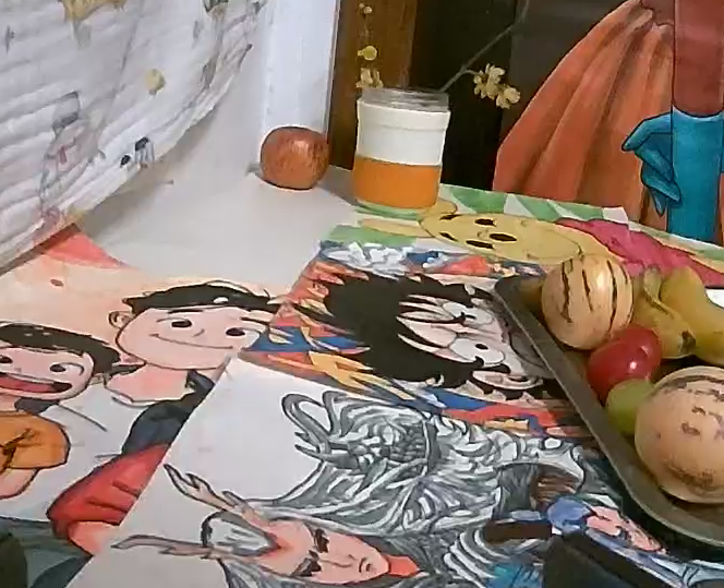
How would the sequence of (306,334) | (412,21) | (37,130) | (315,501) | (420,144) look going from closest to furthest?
(315,501)
(37,130)
(306,334)
(420,144)
(412,21)

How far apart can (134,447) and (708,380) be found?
0.205 metres

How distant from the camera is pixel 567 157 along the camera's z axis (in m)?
0.988

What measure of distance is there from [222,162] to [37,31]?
382 millimetres

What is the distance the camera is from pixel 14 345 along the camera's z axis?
0.331m

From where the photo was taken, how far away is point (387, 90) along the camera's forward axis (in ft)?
2.321

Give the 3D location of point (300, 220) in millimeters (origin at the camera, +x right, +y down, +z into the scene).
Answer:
(-48, -58, 640)

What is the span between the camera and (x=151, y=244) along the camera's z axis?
1.695 ft

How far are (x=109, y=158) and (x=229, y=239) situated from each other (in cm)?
12.3

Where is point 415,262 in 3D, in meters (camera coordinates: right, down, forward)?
(0.037, -0.022, 0.558)

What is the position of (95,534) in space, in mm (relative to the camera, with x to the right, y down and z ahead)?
(-76, 69, 217)

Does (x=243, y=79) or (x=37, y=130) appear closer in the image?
(x=37, y=130)

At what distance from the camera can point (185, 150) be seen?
0.630 m

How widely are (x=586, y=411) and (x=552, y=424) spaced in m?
0.018

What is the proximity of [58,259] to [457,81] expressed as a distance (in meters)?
0.677

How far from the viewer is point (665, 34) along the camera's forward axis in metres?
0.922

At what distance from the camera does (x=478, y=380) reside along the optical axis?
37.5 cm

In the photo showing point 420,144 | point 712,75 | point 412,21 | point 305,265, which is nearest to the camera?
point 305,265

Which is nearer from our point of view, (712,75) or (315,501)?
(315,501)

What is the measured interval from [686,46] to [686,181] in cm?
17.1

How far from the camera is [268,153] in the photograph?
74.3 cm

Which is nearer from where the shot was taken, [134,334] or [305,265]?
[134,334]

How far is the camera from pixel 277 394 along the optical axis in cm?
31.2
